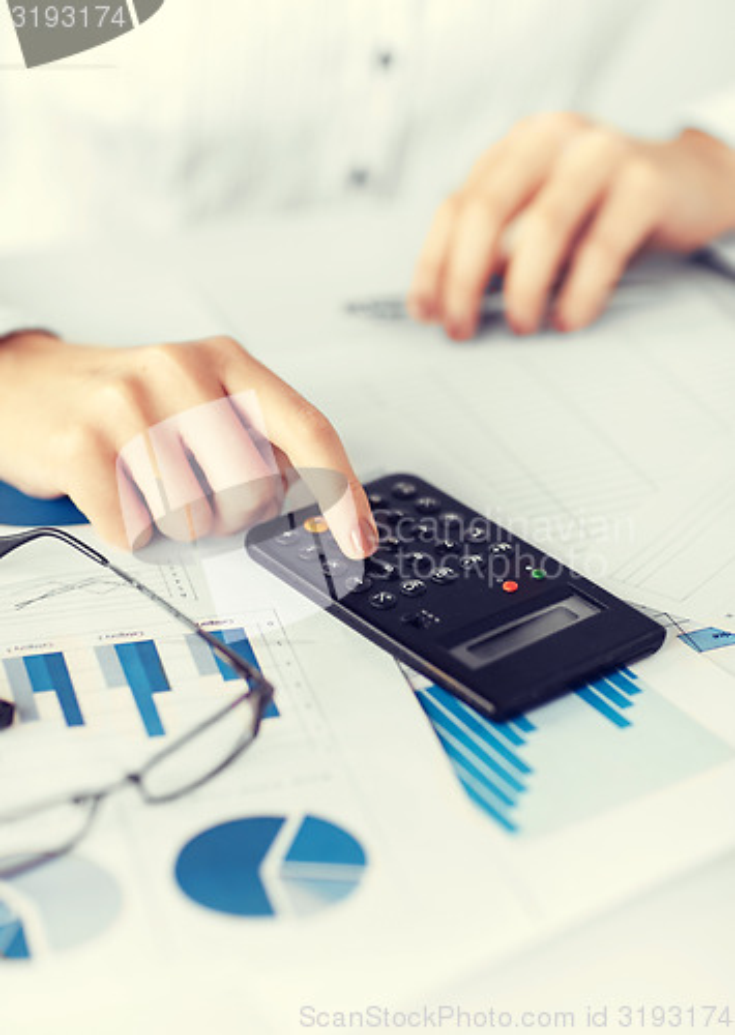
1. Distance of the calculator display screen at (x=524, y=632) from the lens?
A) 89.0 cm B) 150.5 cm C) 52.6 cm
C
